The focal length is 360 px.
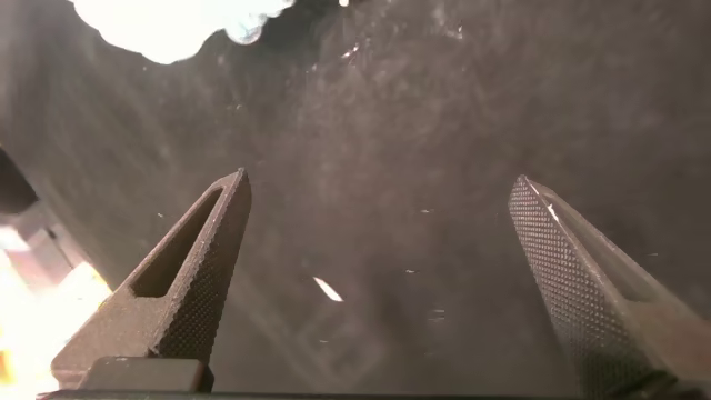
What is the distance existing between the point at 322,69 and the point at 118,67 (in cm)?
21.0

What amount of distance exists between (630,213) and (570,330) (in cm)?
9.7

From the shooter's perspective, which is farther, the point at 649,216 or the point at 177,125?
the point at 177,125

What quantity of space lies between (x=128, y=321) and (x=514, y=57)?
0.597 ft

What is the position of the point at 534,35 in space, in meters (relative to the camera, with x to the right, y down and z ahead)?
(0.084, -0.078, 0.165)

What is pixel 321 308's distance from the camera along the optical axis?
0.24 meters

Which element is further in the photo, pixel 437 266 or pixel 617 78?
pixel 437 266

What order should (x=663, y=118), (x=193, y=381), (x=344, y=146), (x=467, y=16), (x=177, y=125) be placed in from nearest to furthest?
(x=193, y=381) → (x=663, y=118) → (x=467, y=16) → (x=344, y=146) → (x=177, y=125)

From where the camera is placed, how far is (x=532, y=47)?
0.17 metres

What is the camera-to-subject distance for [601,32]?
15.3 centimetres

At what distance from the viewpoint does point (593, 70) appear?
15.6 cm

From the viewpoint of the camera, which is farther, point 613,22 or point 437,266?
point 437,266

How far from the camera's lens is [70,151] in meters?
0.36

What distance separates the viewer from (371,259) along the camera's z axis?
0.22 metres

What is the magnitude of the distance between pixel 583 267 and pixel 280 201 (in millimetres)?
190

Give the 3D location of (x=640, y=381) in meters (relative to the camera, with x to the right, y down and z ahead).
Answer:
(0.055, 0.034, 0.068)

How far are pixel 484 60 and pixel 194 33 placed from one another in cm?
16.2

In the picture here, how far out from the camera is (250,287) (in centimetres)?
26.4

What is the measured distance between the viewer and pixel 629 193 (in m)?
0.15

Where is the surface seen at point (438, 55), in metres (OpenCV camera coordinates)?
(0.044, -0.077, 0.186)

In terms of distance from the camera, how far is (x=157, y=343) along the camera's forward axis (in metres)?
0.07

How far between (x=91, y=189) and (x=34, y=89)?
0.453 feet

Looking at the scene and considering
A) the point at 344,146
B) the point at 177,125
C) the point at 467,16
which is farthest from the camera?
the point at 177,125
